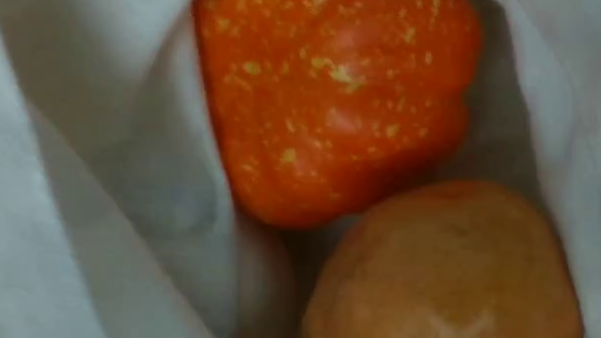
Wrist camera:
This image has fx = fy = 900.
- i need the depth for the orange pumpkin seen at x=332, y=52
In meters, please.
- 0.203 m, roughly.
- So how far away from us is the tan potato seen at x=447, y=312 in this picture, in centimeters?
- It's 18.0 cm away.
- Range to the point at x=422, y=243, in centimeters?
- Approximately 18.6 cm.
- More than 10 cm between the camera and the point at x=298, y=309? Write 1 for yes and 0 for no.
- 1
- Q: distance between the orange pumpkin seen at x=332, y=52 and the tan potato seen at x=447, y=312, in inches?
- Roughly 2.5 in.
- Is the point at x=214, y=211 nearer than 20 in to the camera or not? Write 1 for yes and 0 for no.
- 1
